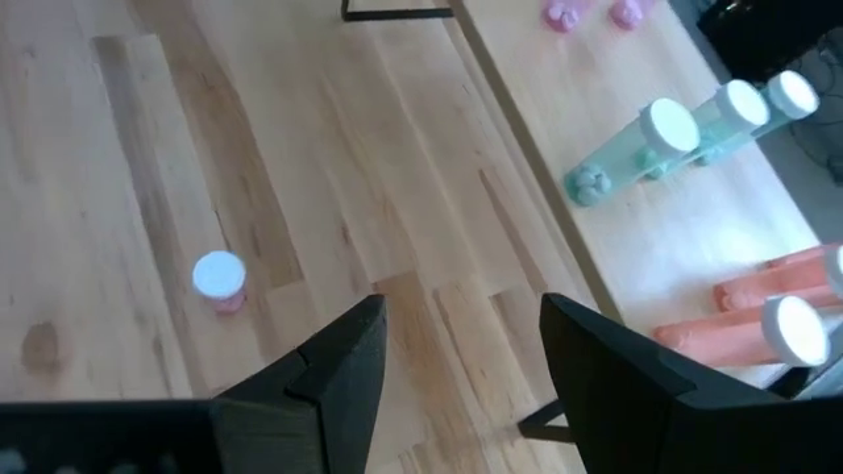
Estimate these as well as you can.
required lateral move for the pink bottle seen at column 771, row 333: Right
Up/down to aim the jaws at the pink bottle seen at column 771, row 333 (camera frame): Down
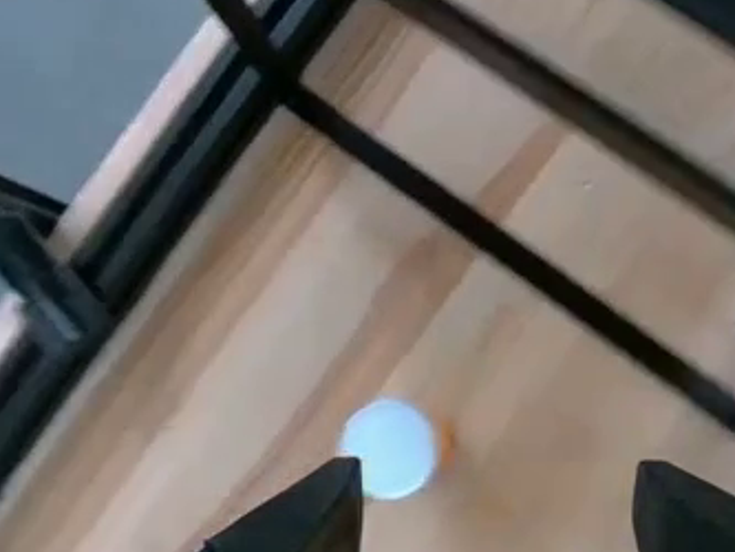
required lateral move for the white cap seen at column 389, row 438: Left
